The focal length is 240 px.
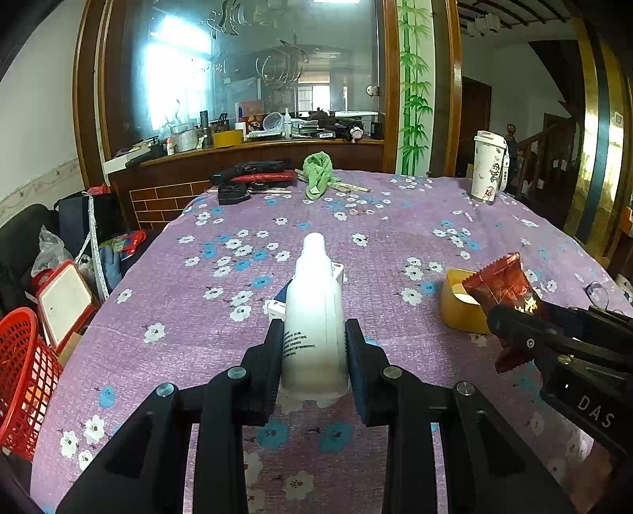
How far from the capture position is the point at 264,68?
0.71 m

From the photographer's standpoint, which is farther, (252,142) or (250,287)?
(252,142)

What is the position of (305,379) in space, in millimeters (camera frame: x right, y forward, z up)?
(-4, 91, -47)

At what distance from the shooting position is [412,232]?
35.6 cm

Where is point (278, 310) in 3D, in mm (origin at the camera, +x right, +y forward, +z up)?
(-27, 178, -35)

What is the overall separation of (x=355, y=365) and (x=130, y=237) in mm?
1086

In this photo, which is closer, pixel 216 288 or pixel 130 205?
pixel 216 288

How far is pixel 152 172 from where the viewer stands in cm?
78.1

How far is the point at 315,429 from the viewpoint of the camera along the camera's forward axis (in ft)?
0.43

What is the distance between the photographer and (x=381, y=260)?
292 mm

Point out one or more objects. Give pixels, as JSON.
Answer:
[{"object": "glass partition", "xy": [237, 99]}]

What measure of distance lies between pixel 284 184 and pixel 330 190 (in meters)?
0.11

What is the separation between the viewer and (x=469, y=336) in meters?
0.19

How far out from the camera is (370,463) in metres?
0.11

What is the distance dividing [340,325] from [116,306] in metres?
0.27

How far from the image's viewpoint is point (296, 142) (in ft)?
2.34

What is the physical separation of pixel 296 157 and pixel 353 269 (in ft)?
1.96

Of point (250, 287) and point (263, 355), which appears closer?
point (263, 355)
